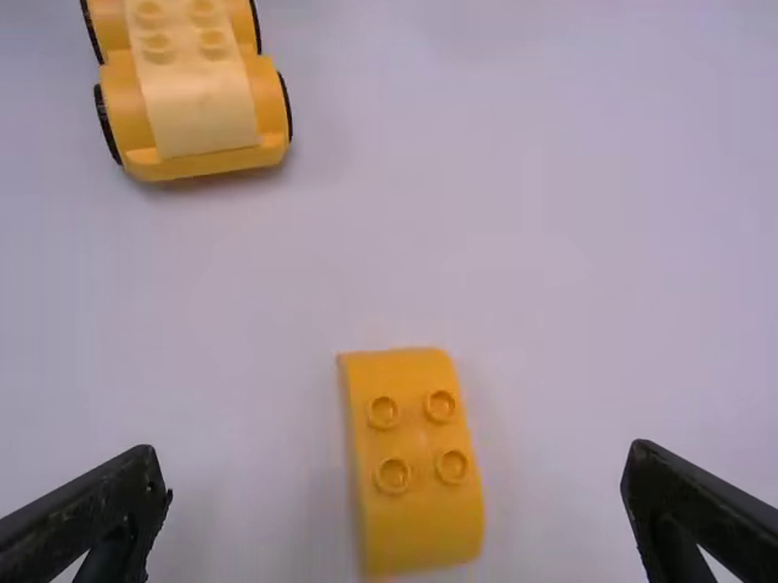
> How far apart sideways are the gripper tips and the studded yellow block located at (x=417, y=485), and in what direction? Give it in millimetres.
6 millimeters right
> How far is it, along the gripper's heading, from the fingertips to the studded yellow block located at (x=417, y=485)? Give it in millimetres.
16 millimeters
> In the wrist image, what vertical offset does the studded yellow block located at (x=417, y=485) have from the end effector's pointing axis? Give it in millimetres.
22 millimeters down
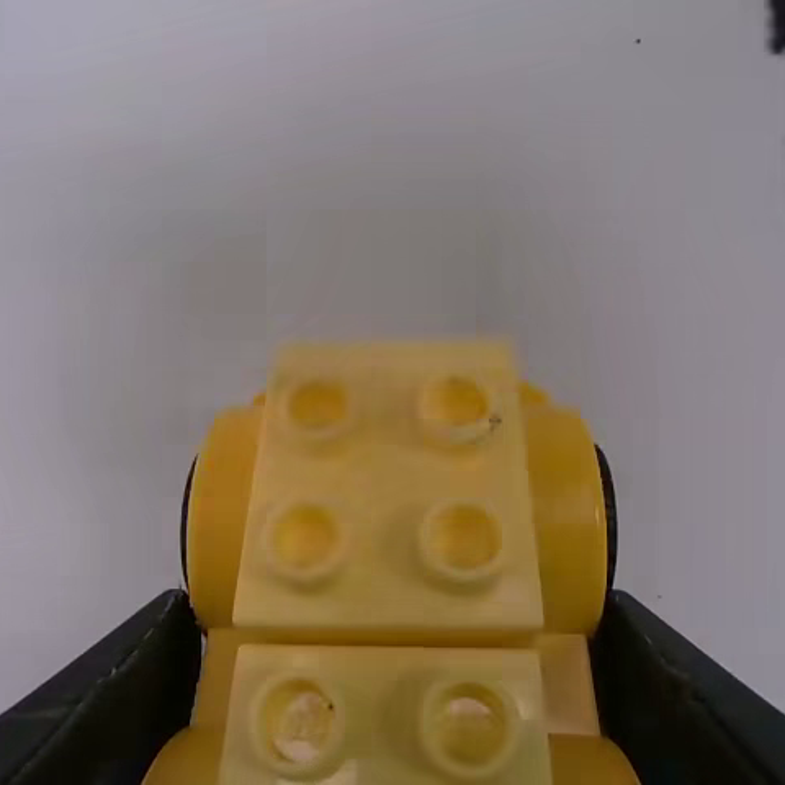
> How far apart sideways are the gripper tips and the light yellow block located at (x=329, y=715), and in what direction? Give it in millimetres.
6 millimeters left
